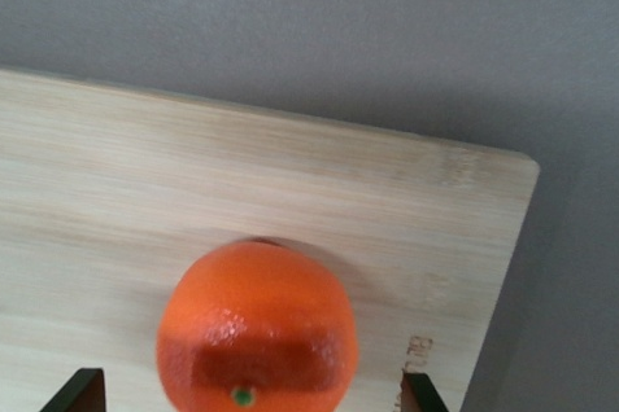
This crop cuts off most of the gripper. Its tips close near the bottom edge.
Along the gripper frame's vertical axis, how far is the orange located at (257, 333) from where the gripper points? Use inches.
0.8 in up
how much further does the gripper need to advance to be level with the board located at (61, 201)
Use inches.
2.0 in
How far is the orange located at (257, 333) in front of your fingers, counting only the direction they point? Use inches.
0.2 in
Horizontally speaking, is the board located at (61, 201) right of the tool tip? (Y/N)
N
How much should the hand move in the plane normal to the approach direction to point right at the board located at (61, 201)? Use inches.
3.3 in left, then 2.4 in up
